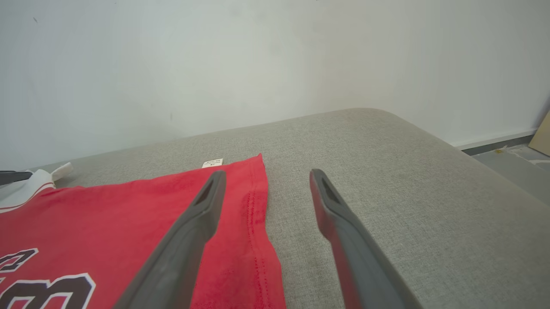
From the viewpoint of this photo, pixel column 379, row 85 is 56.8 cm away.
Comparing how far pixel column 168, row 256 and pixel column 478, row 96 are from the camera, the nearer is pixel column 168, row 256.
The depth at pixel column 95, row 248 is 17.8 cm.
